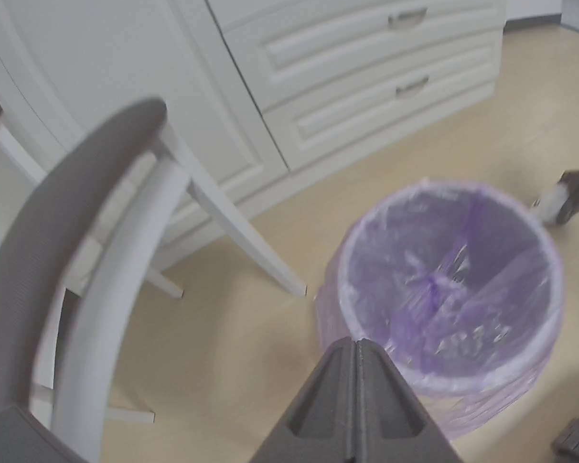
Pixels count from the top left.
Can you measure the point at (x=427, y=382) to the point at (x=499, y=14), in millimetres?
928 mm
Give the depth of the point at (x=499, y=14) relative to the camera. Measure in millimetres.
385 mm
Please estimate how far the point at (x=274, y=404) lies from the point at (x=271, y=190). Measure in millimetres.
507 mm
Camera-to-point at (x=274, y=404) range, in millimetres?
422 mm
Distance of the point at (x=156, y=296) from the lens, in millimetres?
730 mm
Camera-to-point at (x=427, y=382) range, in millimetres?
160 mm
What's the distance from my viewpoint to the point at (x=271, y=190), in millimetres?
684 mm
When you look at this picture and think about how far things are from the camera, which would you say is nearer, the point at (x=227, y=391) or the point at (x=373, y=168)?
the point at (x=227, y=391)
